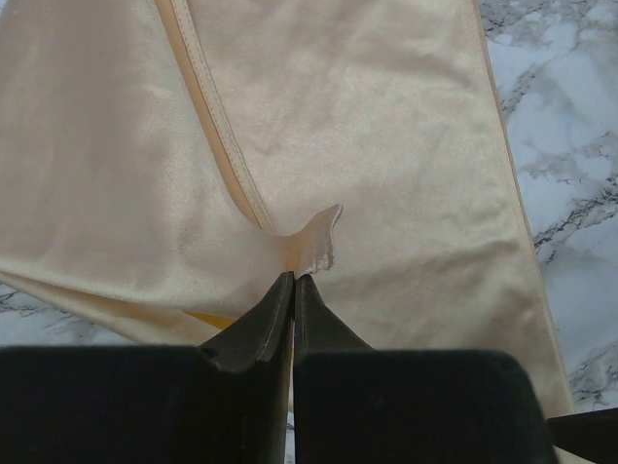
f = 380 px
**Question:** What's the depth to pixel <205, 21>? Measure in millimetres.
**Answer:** Approximately 204 millimetres.

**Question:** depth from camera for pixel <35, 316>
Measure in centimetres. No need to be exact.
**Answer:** Approximately 18 centimetres.

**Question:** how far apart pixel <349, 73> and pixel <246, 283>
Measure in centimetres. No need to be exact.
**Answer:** Approximately 13 centimetres.

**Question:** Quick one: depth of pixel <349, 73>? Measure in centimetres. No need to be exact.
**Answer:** Approximately 22 centimetres.

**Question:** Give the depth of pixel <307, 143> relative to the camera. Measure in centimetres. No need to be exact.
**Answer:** Approximately 22 centimetres.

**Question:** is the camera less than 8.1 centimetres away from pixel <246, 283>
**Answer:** Nope.

